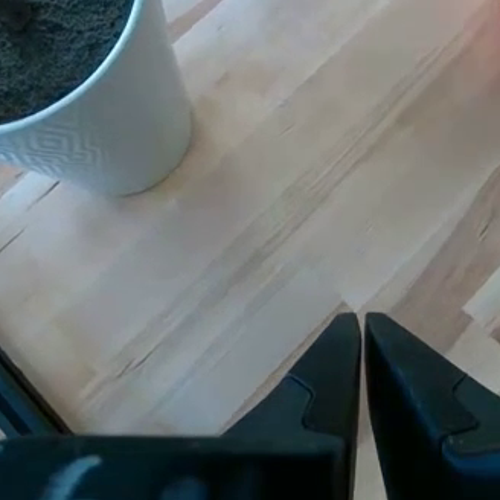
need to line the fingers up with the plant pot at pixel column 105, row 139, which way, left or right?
Left.

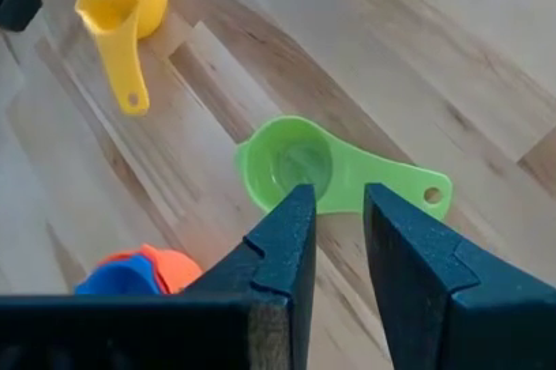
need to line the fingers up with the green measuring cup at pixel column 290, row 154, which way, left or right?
Left.

